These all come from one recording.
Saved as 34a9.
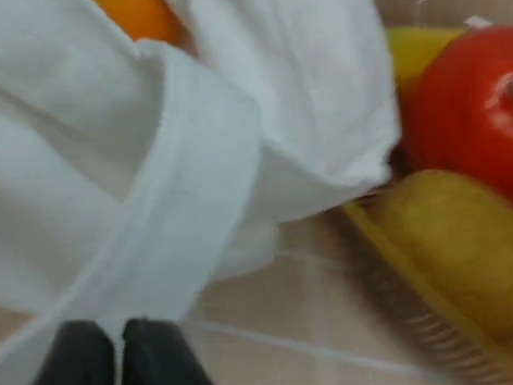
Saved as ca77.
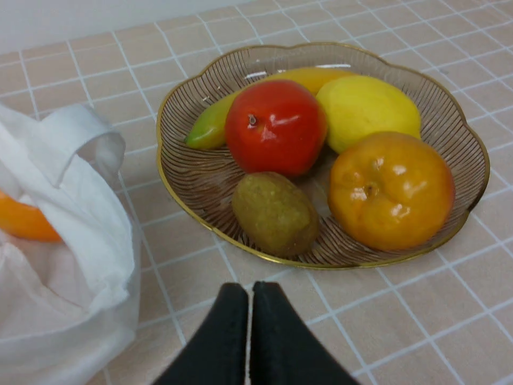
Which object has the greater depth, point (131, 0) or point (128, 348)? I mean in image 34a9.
point (131, 0)
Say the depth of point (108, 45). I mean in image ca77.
~49.1 cm
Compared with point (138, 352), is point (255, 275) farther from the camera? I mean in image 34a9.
yes
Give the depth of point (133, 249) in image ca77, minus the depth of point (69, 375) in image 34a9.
13.7 cm
